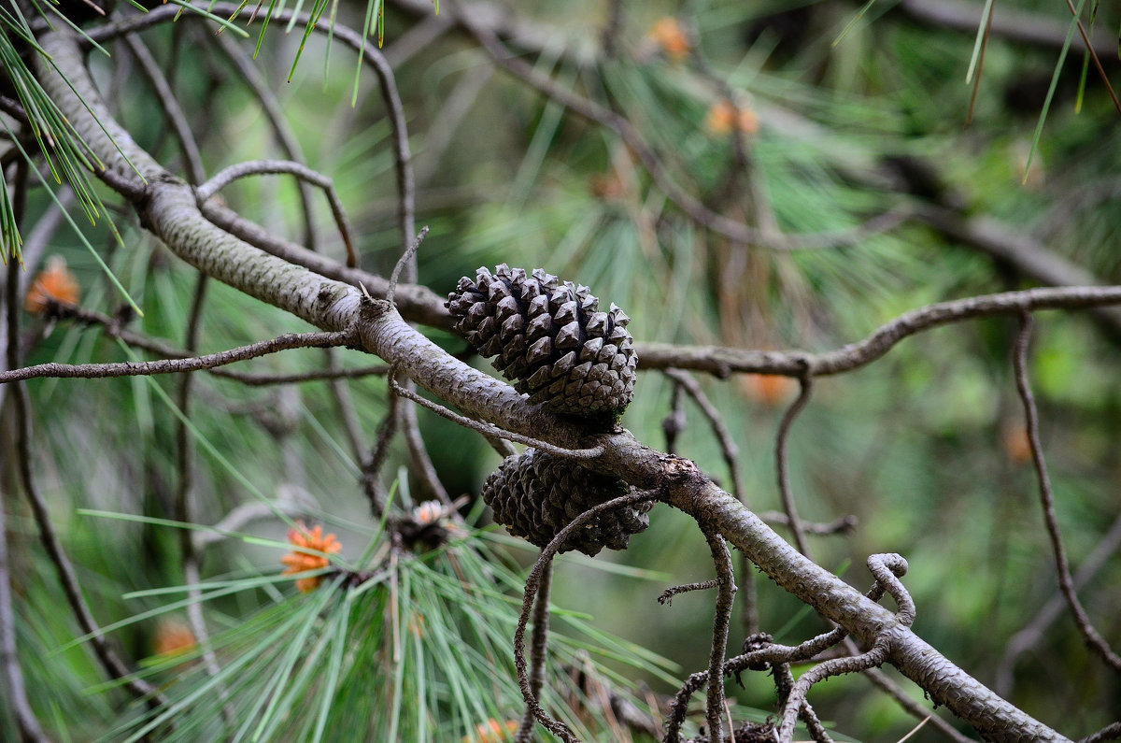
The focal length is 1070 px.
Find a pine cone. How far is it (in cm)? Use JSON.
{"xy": [548, 338], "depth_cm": 39.7}
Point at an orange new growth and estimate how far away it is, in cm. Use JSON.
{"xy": [307, 559], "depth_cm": 54.9}
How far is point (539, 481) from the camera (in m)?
0.414
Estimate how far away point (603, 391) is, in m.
0.395
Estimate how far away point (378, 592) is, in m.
0.527
